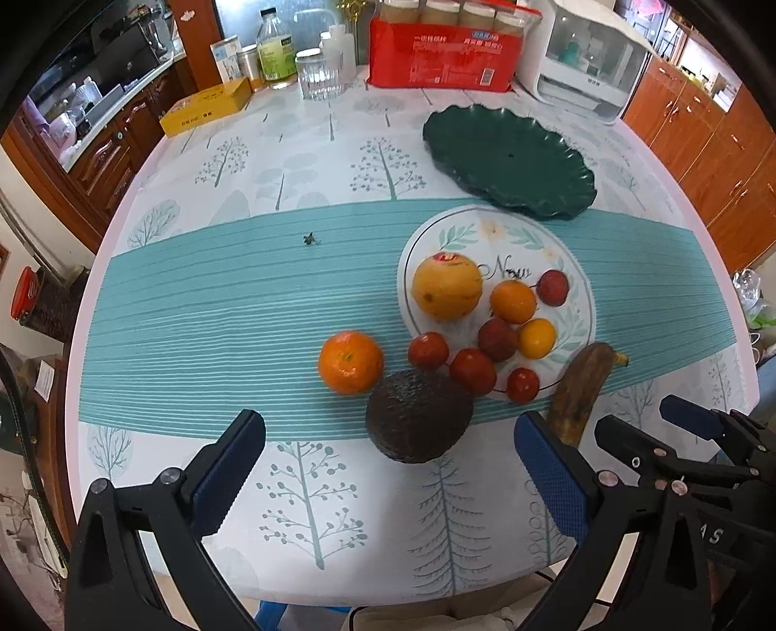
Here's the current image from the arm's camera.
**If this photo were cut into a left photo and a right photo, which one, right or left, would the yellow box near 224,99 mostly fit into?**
Left.

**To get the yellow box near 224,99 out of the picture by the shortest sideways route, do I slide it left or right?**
Left.

